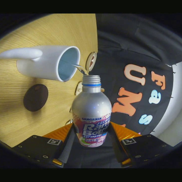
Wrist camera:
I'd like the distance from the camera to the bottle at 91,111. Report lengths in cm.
10.5 cm from the camera.
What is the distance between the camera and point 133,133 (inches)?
Maybe 3.5 in.
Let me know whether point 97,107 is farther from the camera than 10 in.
nope
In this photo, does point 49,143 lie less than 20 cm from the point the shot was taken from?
yep
